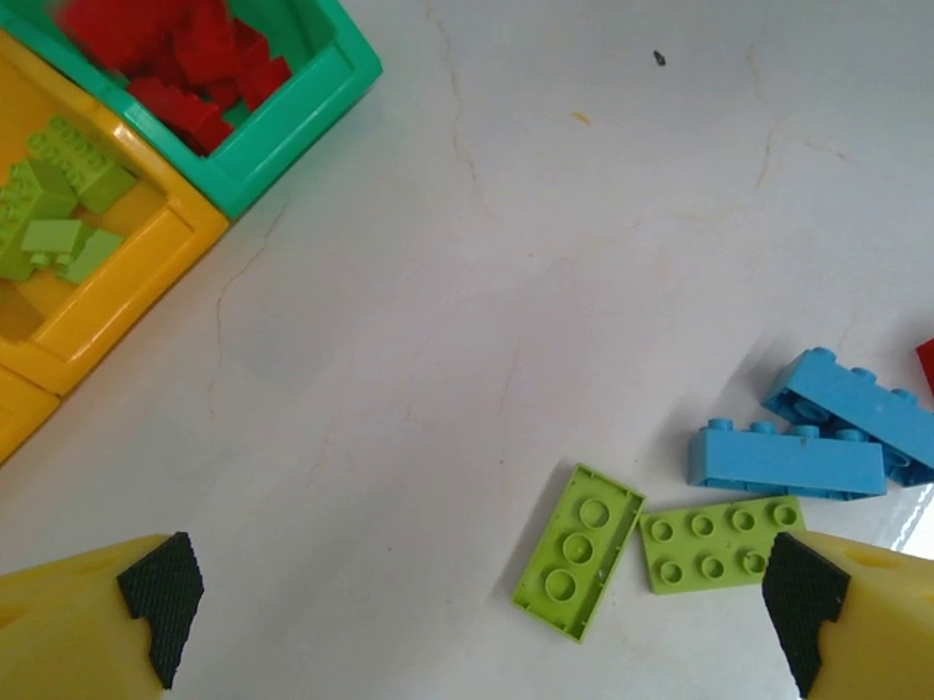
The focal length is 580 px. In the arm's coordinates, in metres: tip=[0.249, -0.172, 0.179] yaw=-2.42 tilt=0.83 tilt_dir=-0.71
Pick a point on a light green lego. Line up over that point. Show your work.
Light green lego: at (562, 584)
Going straight down, the gripper lands at: (535, 568)
Offset right in the picture ≈ 0.010 m
Offset up in the picture ≈ -0.006 m
Picture right, in the arm's axes = (cos(yaw), sin(yaw)) = (cos(-2.42), sin(-2.42)) = (-0.751, -0.661)
Picture up, in the arm's axes = (-sin(yaw), cos(yaw)) = (0.661, -0.751)
Move = offset right × picture right + offset up × picture up = 0.010 × (-0.751, -0.661) + (-0.006) × (0.661, -0.751) = (-0.011, -0.002) m
Goal = tip + move = (0.249, -0.172) + (-0.011, -0.002) = (0.238, -0.174) m
Length of the move = √((-0.011)² + (-0.002)²) = 0.011 m
Lined up already (within 0.02 m)? 0.011 < 0.02, so yes
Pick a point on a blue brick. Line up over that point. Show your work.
Blue brick: at (841, 467)
Going straight down, the gripper lands at: (535, 568)
Offset right in the picture ≈ 0.117 m
Offset up in the picture ≈ 0.033 m
Picture right, in the arm's axes = (cos(yaw), sin(yaw)) = (cos(-2.42), sin(-2.42)) = (-0.751, -0.661)
Picture up, in the arm's axes = (-sin(yaw), cos(yaw)) = (0.661, -0.751)
Move = offset right × picture right + offset up × picture up = 0.117 × (-0.751, -0.661) + 0.033 × (0.661, -0.751) = (-0.066, -0.102) m
Goal = tip + move = (0.249, -0.172) + (-0.066, -0.102) = (0.183, -0.274) m
Length of the move = √((-0.066)² + (-0.102)²) = 0.121 m
Lined up already (within 0.02 m)? 0.121 ≥ 0.02, so no
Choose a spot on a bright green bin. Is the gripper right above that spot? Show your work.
Bright green bin: at (313, 32)
Going straight down, the gripper lands at: (535, 568)
Offset right in the picture ≈ -0.107 m
Offset up in the picture ≈ 0.282 m
Picture right, in the arm's axes = (cos(yaw), sin(yaw)) = (cos(-2.42), sin(-2.42)) = (-0.751, -0.661)
Picture up, in the arm's axes = (-sin(yaw), cos(yaw)) = (0.661, -0.751)
Move = offset right × picture right + offset up × picture up = -0.107 × (-0.751, -0.661) + 0.282 × (0.661, -0.751) = (0.267, -0.141) m
Goal = tip + move = (0.249, -0.172) + (0.267, -0.141) = (0.516, -0.313) m
Length of the move = √(0.267² + (-0.141)²) = 0.302 m
Lined up (within 0.02 m)? 0.302 ≥ 0.02, so no
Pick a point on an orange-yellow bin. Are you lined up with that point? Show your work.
Orange-yellow bin: at (60, 327)
Going straight down, the gripper lands at: (535, 568)
Offset right in the picture ≈ -0.219 m
Offset up in the picture ≈ 0.110 m
Picture right, in the arm's axes = (cos(yaw), sin(yaw)) = (cos(-2.42), sin(-2.42)) = (-0.751, -0.661)
Picture up, in the arm's axes = (-sin(yaw), cos(yaw)) = (0.661, -0.751)
Move = offset right × picture right + offset up × picture up = -0.219 × (-0.751, -0.661) + 0.110 × (0.661, -0.751) = (0.237, 0.062) m
Goal = tip + move = (0.249, -0.172) + (0.237, 0.062) = (0.486, -0.110) m
Length of the move = √(0.237² + 0.062²) = 0.245 m
Lined up (within 0.02 m)? 0.245 ≥ 0.02, so no
